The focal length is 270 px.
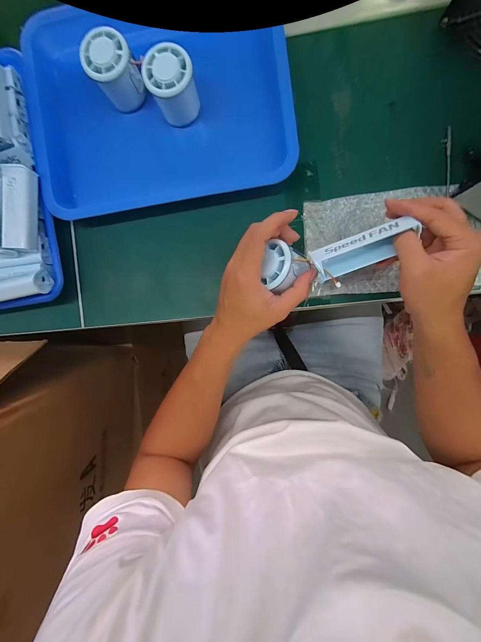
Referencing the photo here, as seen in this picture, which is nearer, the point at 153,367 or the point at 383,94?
the point at 383,94

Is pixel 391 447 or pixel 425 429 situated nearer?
pixel 391 447

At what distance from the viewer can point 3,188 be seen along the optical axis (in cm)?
33.4

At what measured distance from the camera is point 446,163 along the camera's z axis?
0.335m

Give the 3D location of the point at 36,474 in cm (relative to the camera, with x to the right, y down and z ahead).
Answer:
(-27.5, 20.7, 36.4)

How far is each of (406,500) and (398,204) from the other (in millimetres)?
272

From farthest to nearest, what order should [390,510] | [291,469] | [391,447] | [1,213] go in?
[1,213] > [391,447] > [291,469] > [390,510]

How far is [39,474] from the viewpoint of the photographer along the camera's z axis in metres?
0.368

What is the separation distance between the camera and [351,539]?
0.653 ft

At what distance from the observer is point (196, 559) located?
195 millimetres

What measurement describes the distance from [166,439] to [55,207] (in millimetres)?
334

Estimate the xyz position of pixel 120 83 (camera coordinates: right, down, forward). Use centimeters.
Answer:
(-14.5, -28.7, 32.7)

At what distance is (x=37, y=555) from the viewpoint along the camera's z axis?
0.379 meters

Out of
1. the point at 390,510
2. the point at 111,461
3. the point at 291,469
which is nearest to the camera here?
the point at 390,510

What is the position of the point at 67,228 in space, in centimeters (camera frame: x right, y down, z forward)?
(-24.4, -13.0, 38.1)

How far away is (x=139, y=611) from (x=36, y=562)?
34.0cm

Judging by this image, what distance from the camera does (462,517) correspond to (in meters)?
0.211

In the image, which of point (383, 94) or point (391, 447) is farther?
point (383, 94)

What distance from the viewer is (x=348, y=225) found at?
344 millimetres

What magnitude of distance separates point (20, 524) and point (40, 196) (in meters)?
0.421

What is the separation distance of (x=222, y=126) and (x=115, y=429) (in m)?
0.600

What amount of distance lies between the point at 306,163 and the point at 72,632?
18.59 inches

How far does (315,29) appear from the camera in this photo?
13.37 inches
